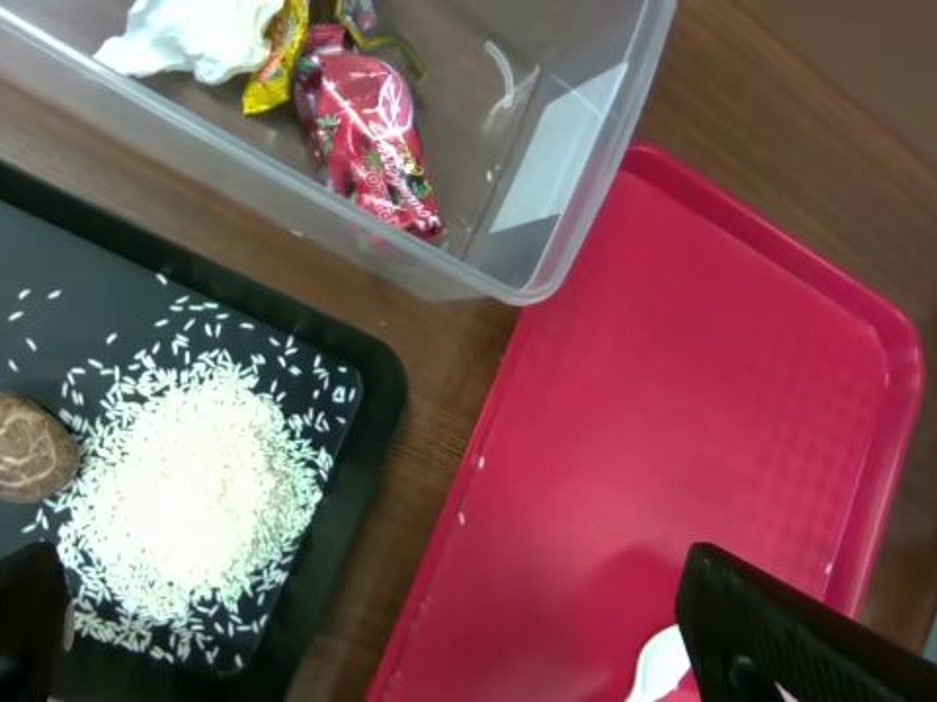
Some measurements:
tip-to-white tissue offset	0.09 m to the left / 0.08 m up / 0.25 m forward
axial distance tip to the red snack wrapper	0.25 m
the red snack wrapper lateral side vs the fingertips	left
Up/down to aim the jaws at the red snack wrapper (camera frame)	up
